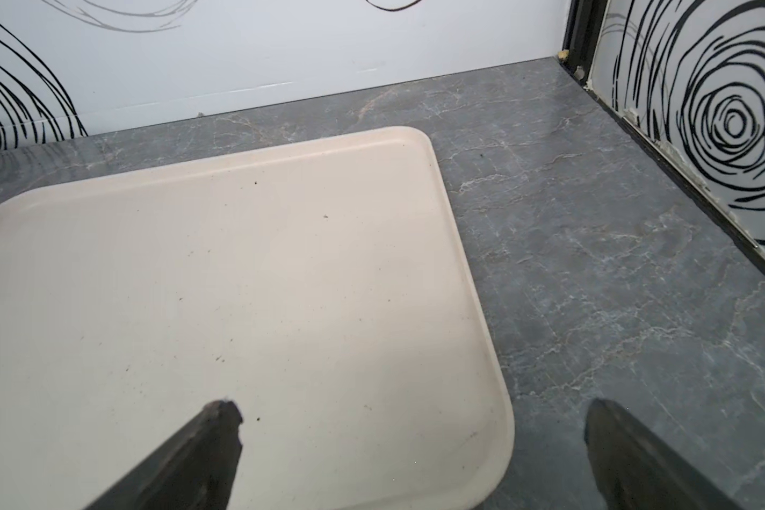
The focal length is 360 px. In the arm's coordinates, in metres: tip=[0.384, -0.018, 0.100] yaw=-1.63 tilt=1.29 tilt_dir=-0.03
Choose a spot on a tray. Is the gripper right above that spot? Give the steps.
Tray: at (188, 283)
Spot straight below the gripper: (429, 496)
Gap right in the picture: about -0.159 m
Gap up in the picture: about 0.116 m
Picture right, in the arm's axes = (cos(yaw), sin(yaw)) = (cos(-1.63), sin(-1.63)) = (-0.059, -0.998)
Picture up, in the arm's axes = (-sin(yaw), cos(yaw)) = (0.998, -0.059)
Move = gap right * picture right + gap up * picture up = -0.159 * (-0.059, -0.998) + 0.116 * (0.998, -0.059) = (0.125, 0.152) m
Goal = tip + move = (0.384, -0.018) + (0.125, 0.152) = (0.509, 0.134) m
Length of the move = sqrt(0.125^2 + 0.152^2) = 0.197 m
Lined up (within 0.02 m)? 0.197 >= 0.02, so no
